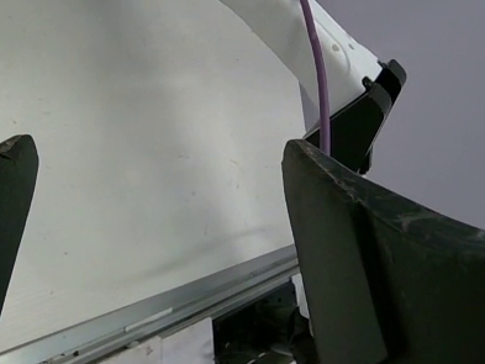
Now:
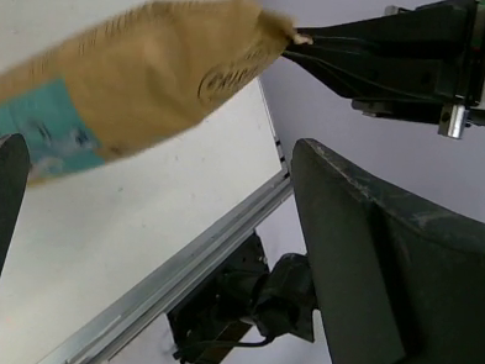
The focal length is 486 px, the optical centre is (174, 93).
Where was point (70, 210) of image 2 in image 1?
[152, 198]
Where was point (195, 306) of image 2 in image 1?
[232, 327]
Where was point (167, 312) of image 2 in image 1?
[212, 318]
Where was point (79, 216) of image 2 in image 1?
[157, 206]
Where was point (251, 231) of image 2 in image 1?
[287, 278]
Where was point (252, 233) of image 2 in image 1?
[288, 281]
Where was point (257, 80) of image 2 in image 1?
hidden
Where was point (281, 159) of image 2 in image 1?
hidden
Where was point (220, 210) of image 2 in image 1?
[262, 250]
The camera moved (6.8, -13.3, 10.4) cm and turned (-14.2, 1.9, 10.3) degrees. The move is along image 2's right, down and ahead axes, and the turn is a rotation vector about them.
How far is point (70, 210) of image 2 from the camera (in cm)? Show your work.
In image 1: (152, 198)
Lens distortion: small
Without the rotation = (152, 198) rotated by (14.2, -1.9, -10.3) degrees = (145, 80)
Shift in y = 80 − 210 = -130 px
Pixels from centre = 80 − 93 = -13 px
Depth = (focal length × move down − pixels from centre × move ahead) / shift = (486 × (-13.3) − (-13) × 10.4) / (-130) = (-6463.8 − (-135.2)) / (-130) = -6328.6 / (-130) = 48.7 cm
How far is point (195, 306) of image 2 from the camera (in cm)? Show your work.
In image 1: (232, 327)
Lens distortion: small
Without the rotation = (232, 327) rotated by (14.2, -1.9, -10.3) degrees = (239, 181)
Shift in y = 181 − 306 = -125 px
Pixels from centre = 181 − 93 = 88 px
Depth = (focal length × move down − pixels from centre × move ahead) / shift = (486 × (-13.3) − 88 × 10.4) / (-125) = (-6463.8 − 915.2) / (-125) = -7379 / (-125) = 59.0 cm
